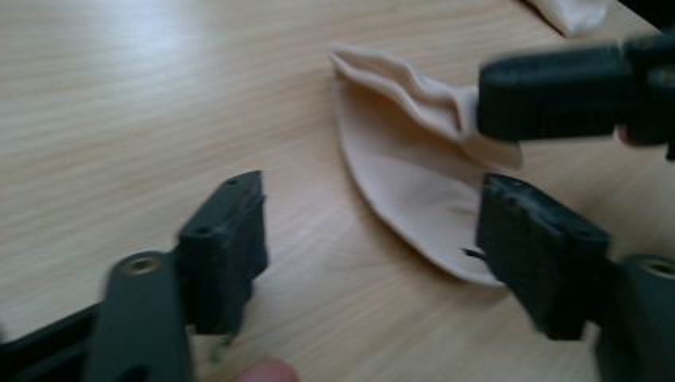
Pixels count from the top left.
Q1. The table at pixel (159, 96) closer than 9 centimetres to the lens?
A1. no

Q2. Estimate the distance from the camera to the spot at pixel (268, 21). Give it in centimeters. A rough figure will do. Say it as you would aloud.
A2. nineteen centimetres

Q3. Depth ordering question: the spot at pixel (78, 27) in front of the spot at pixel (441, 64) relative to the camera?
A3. yes

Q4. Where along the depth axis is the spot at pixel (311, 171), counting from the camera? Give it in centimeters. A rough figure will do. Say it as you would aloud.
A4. fourteen centimetres

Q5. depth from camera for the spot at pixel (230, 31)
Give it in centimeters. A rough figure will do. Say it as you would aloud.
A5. eighteen centimetres

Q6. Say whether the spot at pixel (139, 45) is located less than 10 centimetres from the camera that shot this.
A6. no

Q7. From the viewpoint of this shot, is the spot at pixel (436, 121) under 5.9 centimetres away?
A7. no

